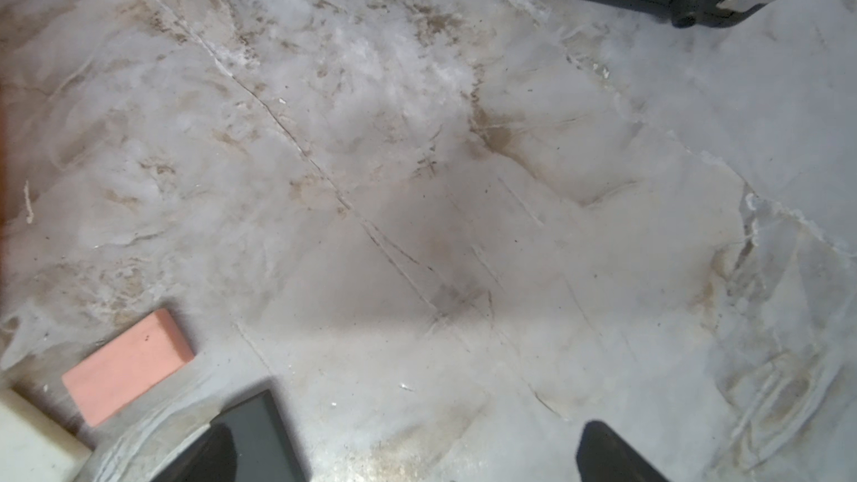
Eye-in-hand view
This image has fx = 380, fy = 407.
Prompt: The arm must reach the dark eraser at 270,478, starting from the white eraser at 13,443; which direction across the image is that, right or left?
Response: right

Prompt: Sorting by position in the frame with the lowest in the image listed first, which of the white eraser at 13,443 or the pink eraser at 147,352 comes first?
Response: the white eraser

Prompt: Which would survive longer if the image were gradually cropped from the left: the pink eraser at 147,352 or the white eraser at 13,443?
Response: the pink eraser

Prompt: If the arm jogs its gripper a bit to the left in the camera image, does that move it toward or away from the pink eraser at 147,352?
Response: toward

